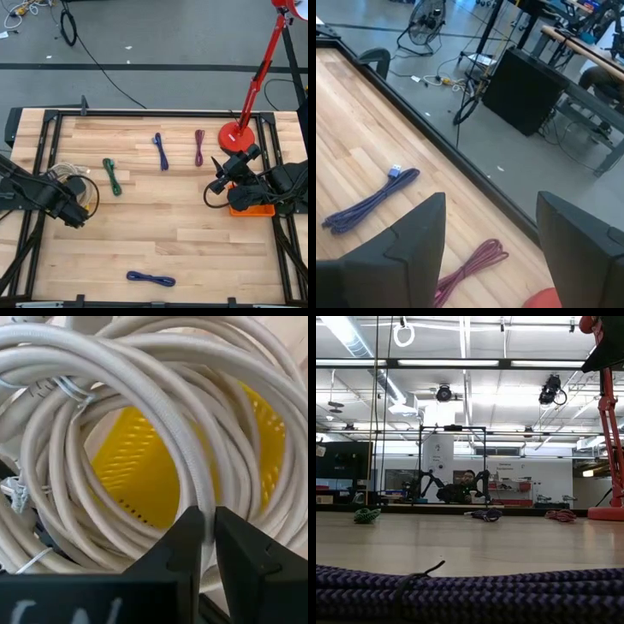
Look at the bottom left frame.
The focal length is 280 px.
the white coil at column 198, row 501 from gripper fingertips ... 0.011 m.
